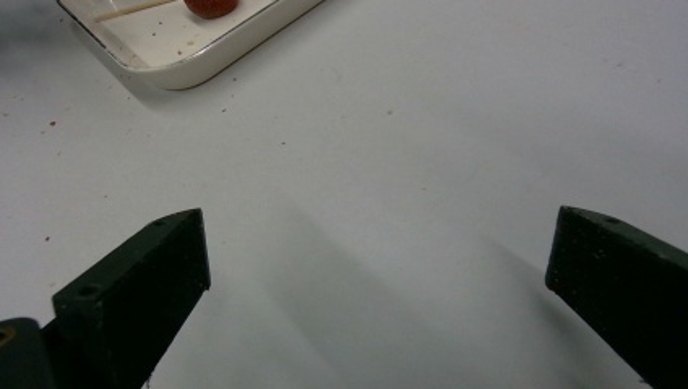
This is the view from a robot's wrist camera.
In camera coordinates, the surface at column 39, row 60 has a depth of 215mm.
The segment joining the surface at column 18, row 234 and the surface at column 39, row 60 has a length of 131mm.
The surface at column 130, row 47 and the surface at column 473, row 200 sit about 205mm from each other.
